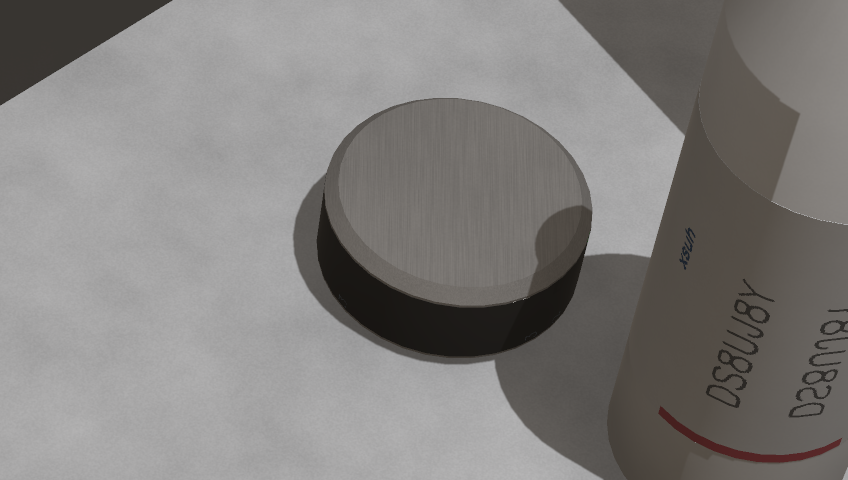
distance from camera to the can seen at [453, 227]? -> Around 89.6 centimetres.
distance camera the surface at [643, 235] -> Around 94.9 centimetres.
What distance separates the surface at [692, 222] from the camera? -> Around 79.7 centimetres.
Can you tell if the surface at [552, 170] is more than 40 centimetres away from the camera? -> Yes.
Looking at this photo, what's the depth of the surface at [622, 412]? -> Around 87.8 centimetres.
